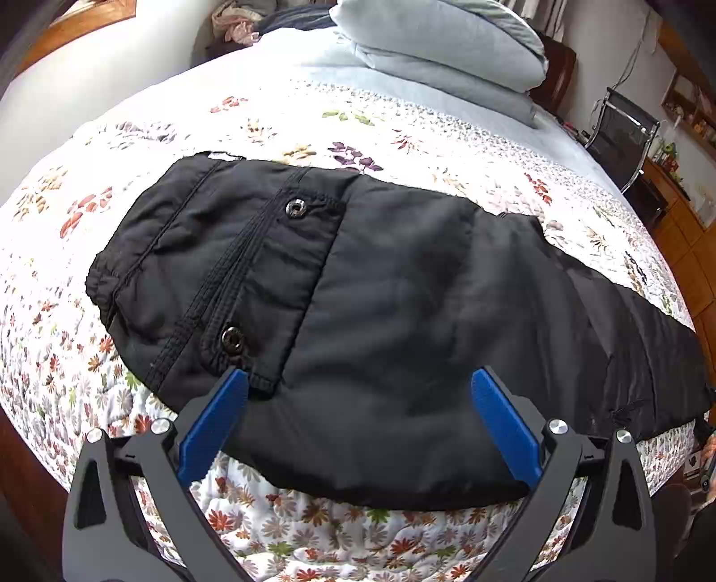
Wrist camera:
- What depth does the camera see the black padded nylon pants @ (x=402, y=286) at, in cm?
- Approximately 14.9cm.
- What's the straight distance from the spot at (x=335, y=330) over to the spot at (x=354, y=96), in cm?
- Approximately 55.0cm.
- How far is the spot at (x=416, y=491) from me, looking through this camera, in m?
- Approximately 0.103m.
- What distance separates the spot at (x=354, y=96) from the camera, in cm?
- Approximately 47.2cm.
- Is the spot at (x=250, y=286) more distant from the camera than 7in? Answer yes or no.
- No.
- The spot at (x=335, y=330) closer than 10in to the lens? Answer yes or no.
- Yes.
